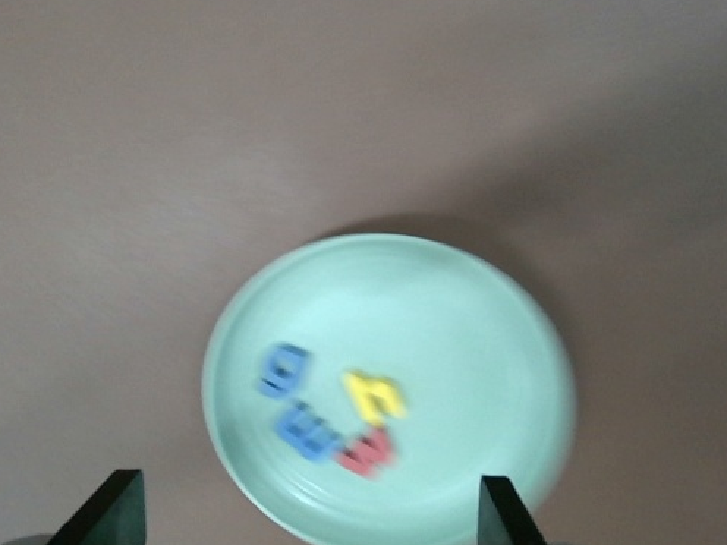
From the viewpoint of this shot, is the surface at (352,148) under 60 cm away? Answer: Yes
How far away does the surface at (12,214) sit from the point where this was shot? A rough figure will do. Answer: 33 cm
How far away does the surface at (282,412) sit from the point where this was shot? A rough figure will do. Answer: 34 cm
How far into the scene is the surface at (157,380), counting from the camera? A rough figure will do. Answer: 35 cm
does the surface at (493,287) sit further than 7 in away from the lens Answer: Yes
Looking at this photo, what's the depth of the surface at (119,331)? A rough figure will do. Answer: 34 cm
